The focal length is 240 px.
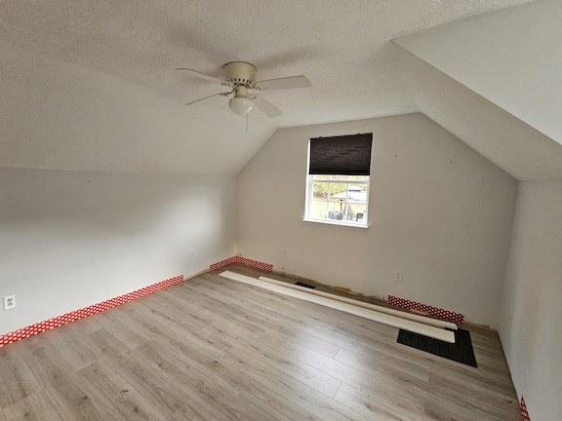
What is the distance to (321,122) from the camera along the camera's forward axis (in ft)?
10.7

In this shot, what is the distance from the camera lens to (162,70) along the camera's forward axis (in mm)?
1681

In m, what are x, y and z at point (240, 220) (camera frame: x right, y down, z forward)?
(-0.76, 0.18, 4.41)

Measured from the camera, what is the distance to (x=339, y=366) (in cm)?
206

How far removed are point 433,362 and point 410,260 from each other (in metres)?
1.08

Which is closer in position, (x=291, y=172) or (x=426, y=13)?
(x=426, y=13)

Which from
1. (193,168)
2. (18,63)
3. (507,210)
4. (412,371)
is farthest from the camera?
(193,168)

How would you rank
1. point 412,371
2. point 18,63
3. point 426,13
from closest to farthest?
1. point 426,13
2. point 18,63
3. point 412,371

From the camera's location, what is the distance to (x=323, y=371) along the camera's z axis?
1.99 meters

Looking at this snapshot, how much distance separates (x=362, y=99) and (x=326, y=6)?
4.60ft

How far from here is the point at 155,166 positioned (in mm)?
3042

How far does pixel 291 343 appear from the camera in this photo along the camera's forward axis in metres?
2.31

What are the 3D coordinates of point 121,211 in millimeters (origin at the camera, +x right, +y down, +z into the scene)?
(-1969, 13, 2900)

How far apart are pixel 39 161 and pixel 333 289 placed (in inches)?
142

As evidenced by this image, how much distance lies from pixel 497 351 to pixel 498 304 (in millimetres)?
487

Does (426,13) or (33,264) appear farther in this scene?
(33,264)

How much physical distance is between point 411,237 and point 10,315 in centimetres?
414

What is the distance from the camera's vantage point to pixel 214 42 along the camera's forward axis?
1.38 m

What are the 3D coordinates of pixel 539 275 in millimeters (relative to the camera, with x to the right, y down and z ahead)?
(1712, 428, 1680)

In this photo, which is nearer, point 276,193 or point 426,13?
point 426,13

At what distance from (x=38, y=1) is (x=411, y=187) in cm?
326

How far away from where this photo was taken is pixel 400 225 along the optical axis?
2970 mm

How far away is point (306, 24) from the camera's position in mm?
1228
